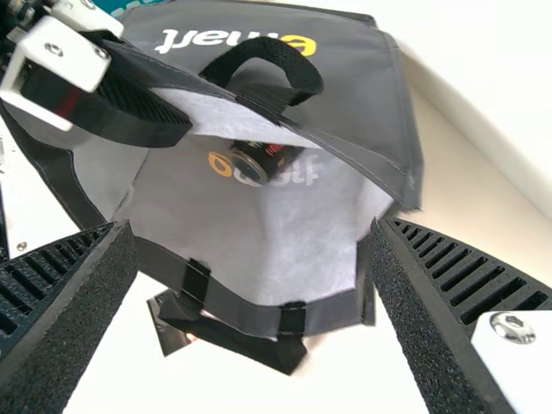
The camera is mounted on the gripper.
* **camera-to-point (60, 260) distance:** 88 mm.
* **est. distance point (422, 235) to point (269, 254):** 296 mm.
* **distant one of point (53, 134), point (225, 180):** Point (225, 180).
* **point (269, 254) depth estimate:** 387 mm.
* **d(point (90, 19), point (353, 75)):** 184 mm.
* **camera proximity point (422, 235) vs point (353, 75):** Point (422, 235).
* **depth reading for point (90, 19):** 190 mm.
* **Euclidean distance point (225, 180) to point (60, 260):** 333 mm.
